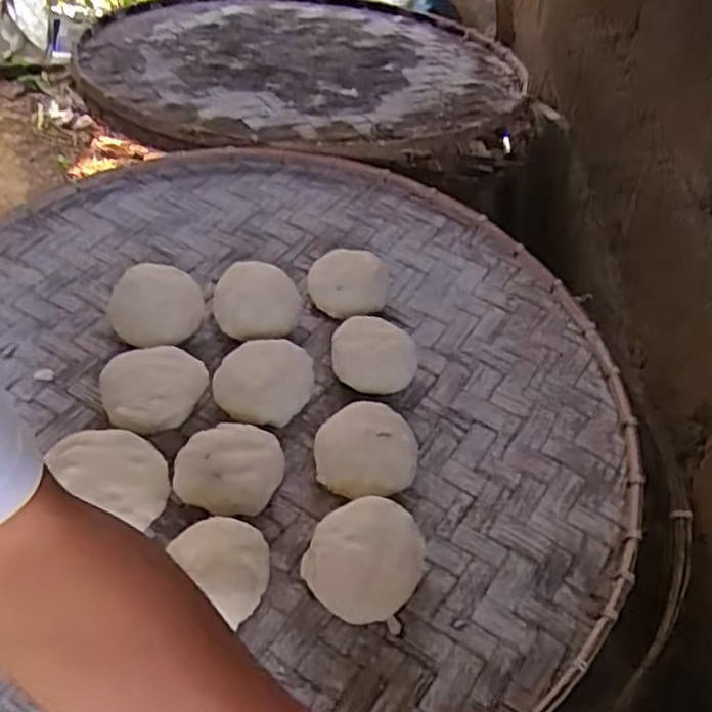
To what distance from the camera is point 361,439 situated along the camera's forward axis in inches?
24.05

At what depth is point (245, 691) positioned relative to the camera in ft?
1.09

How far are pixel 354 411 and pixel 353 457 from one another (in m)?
0.04

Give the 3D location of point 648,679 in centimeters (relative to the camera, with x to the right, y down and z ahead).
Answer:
(26.8, 29.7, 65.3)

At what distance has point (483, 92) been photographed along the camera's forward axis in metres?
1.06

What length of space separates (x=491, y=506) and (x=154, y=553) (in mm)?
351

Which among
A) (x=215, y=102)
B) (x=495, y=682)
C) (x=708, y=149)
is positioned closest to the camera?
(x=495, y=682)

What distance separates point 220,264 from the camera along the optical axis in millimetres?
764

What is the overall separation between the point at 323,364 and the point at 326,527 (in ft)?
0.67

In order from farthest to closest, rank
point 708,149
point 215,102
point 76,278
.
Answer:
1. point 215,102
2. point 76,278
3. point 708,149

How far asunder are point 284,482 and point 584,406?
0.31m

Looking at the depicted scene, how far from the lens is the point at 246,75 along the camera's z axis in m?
1.00

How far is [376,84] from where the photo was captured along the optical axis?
1.01 metres

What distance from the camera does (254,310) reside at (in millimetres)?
688

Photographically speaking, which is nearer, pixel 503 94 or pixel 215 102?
pixel 215 102

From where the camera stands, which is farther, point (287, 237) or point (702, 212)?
point (287, 237)

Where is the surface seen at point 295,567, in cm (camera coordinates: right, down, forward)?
(-4.9, 16.8, 56.8)

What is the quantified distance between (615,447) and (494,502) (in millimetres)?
139

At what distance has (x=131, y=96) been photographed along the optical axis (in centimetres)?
93.9

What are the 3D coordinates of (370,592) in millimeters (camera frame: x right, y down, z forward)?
(11, 173, 521)

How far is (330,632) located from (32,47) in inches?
76.49

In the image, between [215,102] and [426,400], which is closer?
[426,400]

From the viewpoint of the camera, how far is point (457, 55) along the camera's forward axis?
112.9cm
